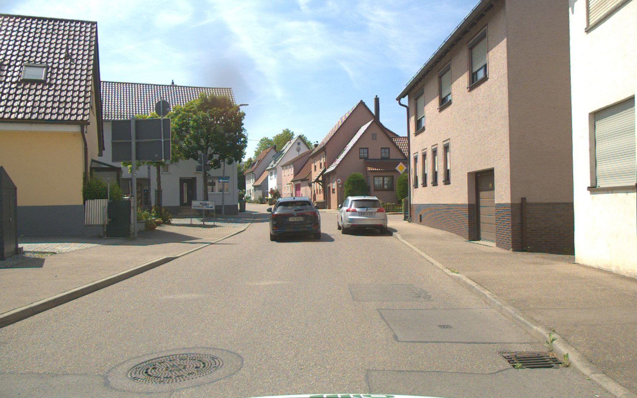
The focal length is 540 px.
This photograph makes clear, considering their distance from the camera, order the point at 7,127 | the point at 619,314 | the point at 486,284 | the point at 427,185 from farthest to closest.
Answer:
the point at 427,185, the point at 7,127, the point at 486,284, the point at 619,314

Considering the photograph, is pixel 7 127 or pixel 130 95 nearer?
pixel 7 127

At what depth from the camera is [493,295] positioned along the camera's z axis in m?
7.68

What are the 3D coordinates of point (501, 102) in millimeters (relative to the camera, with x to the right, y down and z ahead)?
(4868, -2429, 14635)

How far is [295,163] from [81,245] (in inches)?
2439

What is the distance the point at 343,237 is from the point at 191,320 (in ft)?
39.9

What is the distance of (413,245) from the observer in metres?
16.0

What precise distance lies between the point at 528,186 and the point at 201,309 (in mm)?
9867

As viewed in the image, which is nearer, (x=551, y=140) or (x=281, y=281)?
(x=281, y=281)

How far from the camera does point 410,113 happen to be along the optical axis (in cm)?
2661

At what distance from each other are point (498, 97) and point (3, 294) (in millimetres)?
12528

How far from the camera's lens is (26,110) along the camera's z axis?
18.3 metres

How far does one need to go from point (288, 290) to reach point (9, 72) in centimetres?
1623

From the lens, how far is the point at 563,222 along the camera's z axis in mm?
14125

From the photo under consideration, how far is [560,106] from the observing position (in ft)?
46.4

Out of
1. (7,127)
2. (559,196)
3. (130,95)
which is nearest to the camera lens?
(559,196)

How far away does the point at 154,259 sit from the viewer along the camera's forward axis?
1296cm

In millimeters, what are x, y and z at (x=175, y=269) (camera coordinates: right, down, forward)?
(-3345, 1571, 12043)

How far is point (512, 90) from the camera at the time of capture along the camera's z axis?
14.1m

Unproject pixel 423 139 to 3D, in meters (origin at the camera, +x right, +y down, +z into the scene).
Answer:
(4.47, -2.38, 23.92)

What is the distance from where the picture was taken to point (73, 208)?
62.0 feet

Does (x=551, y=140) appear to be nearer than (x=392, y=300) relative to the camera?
No

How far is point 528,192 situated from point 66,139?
15314mm
